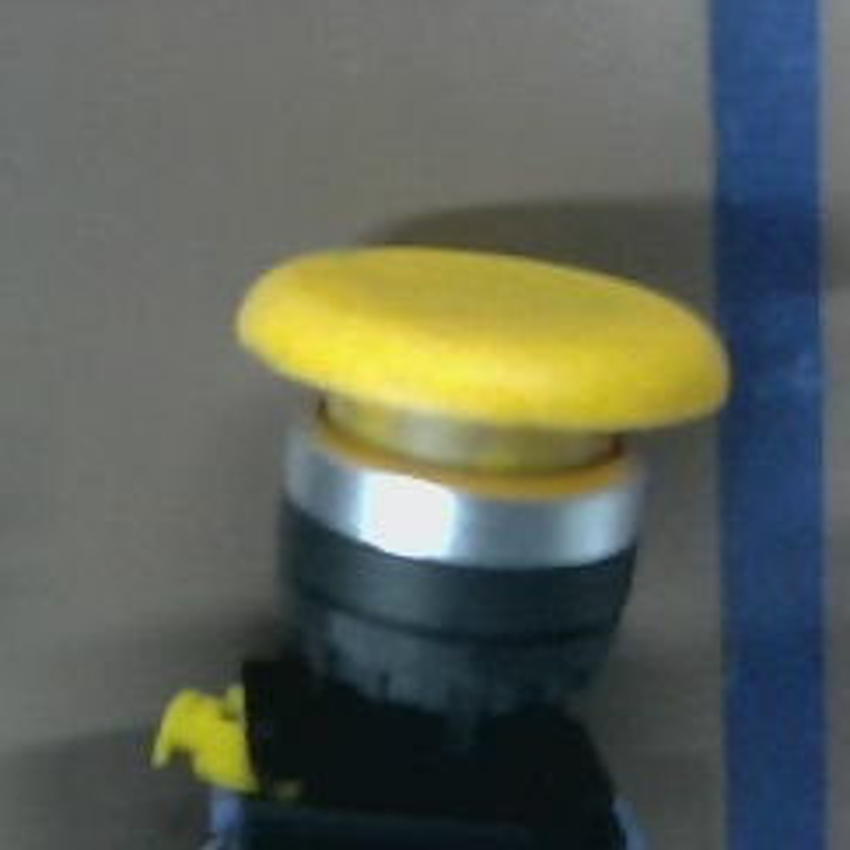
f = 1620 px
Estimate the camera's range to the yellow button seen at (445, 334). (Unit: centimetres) Approximately 14.2 centimetres.
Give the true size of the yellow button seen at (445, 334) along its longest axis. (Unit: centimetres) Approximately 4.5 centimetres.
